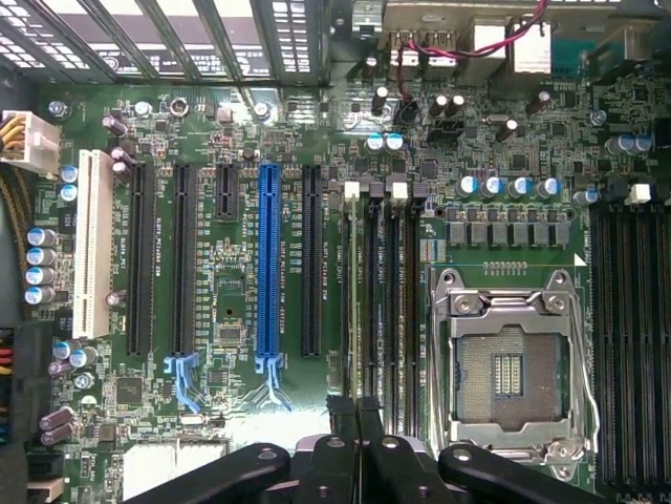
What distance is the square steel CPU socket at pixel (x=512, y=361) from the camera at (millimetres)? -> Its depth is about 201 millimetres.
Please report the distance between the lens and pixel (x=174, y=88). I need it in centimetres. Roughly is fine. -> 21 centimetres, roughly.
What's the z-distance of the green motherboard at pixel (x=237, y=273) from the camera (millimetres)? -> It's 202 millimetres away.
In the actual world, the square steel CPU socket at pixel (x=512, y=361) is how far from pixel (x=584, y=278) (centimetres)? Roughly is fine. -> 6 centimetres
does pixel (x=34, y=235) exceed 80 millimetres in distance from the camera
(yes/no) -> yes
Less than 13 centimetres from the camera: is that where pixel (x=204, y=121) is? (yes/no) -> no
